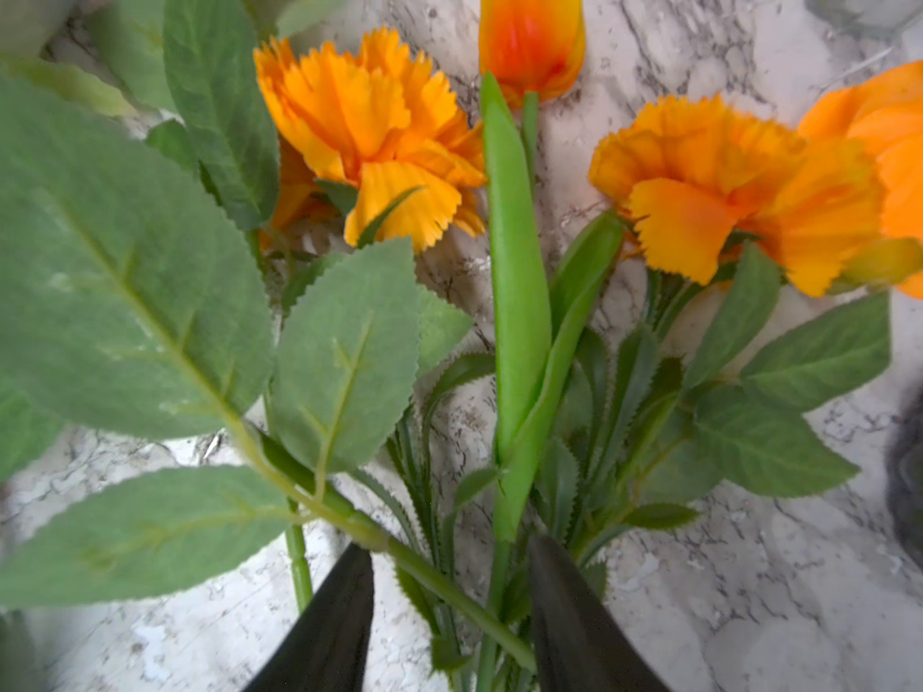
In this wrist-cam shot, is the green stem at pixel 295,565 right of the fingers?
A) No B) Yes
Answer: A
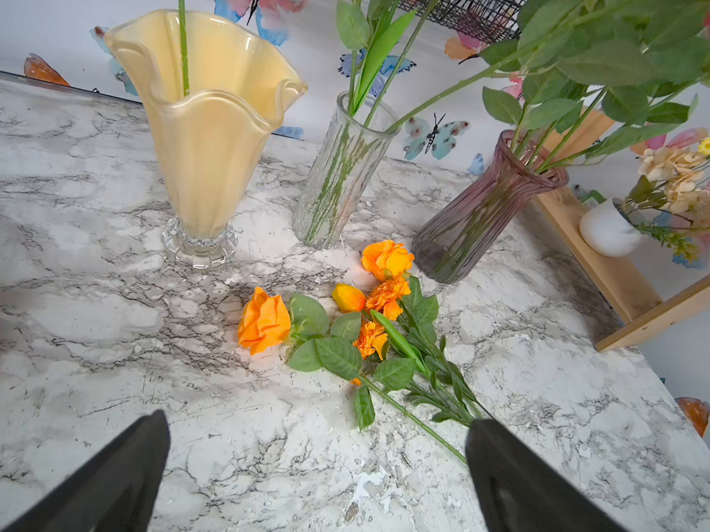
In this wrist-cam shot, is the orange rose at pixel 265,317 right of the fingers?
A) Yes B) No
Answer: B
